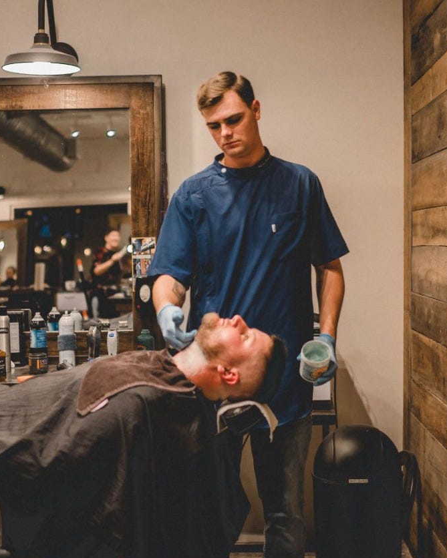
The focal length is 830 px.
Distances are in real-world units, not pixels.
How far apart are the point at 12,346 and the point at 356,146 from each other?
1587mm

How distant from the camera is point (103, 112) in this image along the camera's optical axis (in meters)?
3.36

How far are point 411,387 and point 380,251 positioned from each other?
0.56m

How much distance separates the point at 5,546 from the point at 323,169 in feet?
6.82

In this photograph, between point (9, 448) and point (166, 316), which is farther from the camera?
point (166, 316)

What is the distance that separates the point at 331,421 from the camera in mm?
2956

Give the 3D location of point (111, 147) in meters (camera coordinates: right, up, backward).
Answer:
(-0.44, 0.52, -3.33)

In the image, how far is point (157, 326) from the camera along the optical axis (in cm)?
336

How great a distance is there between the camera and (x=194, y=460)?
1.81m

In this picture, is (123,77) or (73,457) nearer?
(73,457)

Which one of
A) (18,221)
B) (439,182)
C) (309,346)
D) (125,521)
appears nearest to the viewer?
(125,521)

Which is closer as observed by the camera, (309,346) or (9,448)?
(9,448)

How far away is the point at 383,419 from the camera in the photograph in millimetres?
3396

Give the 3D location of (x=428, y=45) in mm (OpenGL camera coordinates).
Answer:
(715, 814, -2938)

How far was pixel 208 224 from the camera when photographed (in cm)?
257

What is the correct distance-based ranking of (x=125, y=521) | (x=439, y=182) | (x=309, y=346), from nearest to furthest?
(x=125, y=521) < (x=309, y=346) < (x=439, y=182)

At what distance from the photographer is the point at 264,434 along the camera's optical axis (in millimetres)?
2461

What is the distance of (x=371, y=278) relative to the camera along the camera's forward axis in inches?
133

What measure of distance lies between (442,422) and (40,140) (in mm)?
1856

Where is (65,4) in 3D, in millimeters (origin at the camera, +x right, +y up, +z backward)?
(-632, 1100, -3404)

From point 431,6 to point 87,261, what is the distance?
1.57 meters

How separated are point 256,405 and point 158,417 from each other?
21 cm

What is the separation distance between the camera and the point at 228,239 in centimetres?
254
